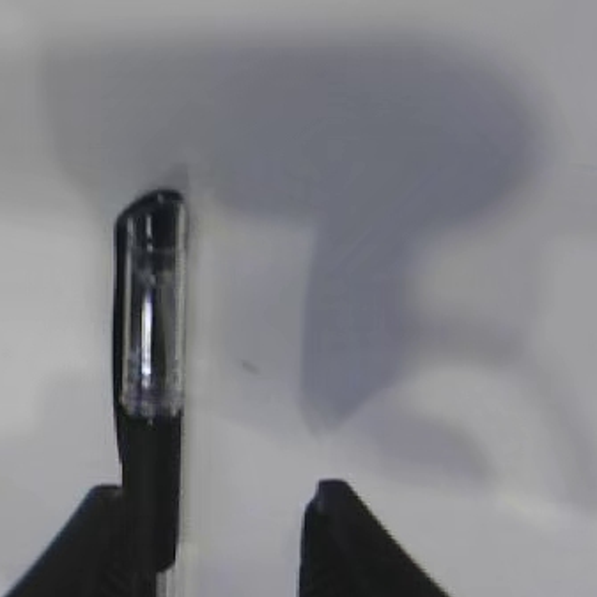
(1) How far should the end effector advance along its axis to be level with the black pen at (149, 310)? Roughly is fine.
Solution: About 3 centimetres
